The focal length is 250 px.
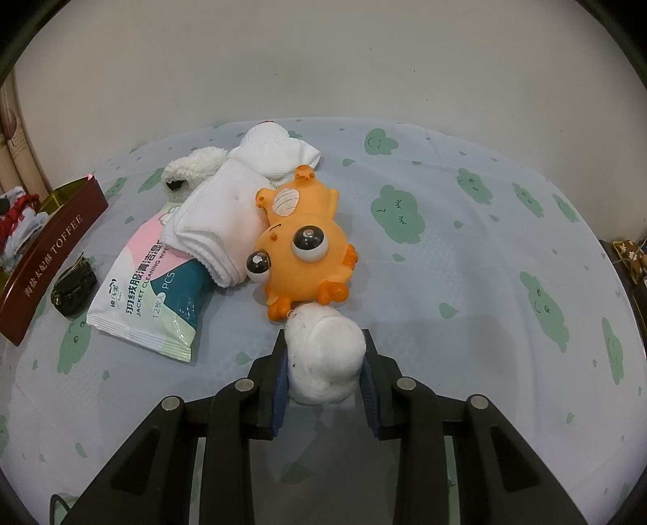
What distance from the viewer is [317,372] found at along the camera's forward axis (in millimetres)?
93

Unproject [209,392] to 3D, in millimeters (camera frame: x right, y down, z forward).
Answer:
(-56, 59, 106)

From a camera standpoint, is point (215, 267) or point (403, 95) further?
point (403, 95)

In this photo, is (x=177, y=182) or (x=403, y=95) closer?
(x=177, y=182)

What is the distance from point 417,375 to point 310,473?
7.0cm

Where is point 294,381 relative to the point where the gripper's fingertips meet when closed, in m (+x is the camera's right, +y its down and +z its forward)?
(-0.012, 0.006, -0.036)

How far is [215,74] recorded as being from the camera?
274 millimetres

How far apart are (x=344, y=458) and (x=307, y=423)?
0.024 m

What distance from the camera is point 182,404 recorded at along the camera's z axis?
0.207 ft

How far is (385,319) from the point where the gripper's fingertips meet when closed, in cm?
3.6

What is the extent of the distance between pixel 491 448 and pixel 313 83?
41.2cm

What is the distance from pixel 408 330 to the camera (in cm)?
12.7

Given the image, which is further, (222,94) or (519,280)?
(222,94)

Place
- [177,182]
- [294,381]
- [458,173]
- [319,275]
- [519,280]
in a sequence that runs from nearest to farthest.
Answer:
[294,381] < [319,275] < [519,280] < [177,182] < [458,173]

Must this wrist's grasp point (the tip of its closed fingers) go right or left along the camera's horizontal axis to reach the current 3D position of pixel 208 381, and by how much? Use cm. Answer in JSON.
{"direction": "left", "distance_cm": 5.9}

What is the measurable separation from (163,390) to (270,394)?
0.078 meters

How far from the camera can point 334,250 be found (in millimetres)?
116

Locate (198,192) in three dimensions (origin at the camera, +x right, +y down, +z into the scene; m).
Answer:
(-0.081, -0.054, 0.144)

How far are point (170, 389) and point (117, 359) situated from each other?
49mm

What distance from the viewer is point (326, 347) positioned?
0.094 m

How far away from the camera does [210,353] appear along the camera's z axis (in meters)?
0.120

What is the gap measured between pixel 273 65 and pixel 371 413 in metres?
0.413

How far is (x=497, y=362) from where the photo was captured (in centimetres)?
10.9

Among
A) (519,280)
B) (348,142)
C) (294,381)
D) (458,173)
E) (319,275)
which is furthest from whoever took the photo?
(348,142)

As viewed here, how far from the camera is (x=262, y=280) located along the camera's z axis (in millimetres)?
123

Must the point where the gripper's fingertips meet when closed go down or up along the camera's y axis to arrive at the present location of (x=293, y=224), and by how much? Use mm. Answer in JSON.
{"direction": "up", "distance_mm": 61}

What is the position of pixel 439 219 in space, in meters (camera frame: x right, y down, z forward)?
(0.098, -0.045, 0.188)
